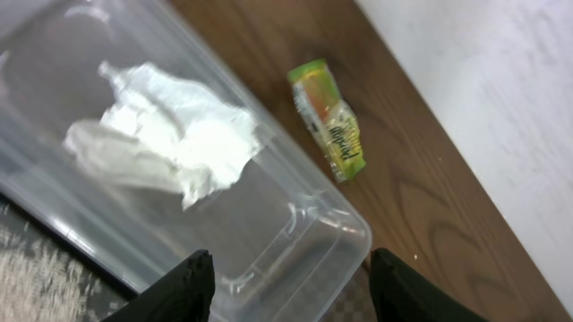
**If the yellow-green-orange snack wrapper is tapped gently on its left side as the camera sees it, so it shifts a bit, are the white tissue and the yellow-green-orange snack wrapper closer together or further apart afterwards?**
further apart

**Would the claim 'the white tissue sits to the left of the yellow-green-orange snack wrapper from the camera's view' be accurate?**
yes

